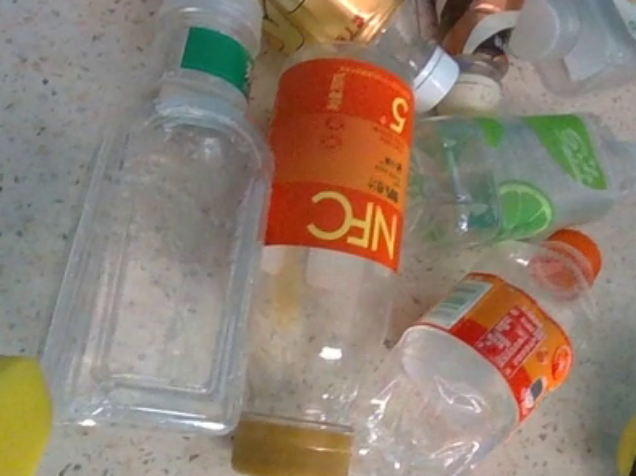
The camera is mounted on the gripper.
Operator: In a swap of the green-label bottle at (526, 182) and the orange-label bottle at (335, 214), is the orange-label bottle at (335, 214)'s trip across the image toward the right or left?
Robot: Right.
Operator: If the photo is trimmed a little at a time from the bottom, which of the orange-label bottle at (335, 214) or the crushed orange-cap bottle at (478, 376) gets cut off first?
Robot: The crushed orange-cap bottle.
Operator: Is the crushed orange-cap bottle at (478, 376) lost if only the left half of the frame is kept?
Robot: Yes.
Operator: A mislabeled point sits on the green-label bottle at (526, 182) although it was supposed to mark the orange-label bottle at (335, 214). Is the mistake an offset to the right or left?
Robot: Right.
